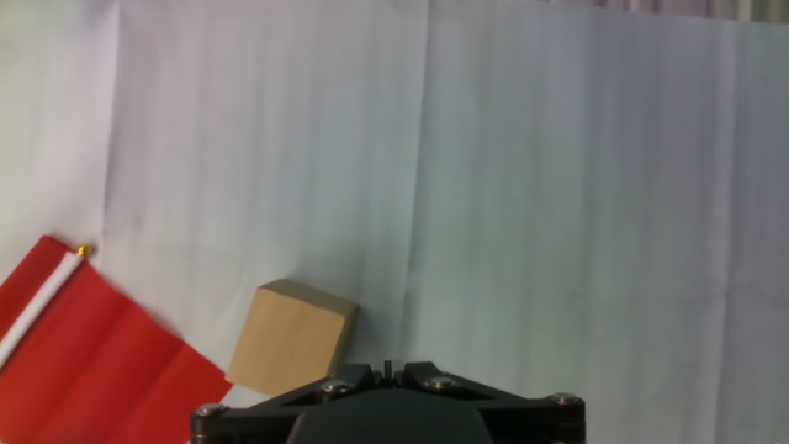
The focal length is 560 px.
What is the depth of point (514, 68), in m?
0.393
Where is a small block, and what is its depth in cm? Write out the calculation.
Pixel: (292, 338)
Endpoints: (244, 325), (338, 358)
Size in pixels = sqrt((338 - 244)**2 + (358 - 325)**2) = 100 px
Actual size ~ 6.1 cm
Depth = focal length * actual size / size in pixels = 560 * 6.1 / 100 = 34.2 cm
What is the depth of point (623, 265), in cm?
39.2
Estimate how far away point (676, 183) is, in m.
0.391
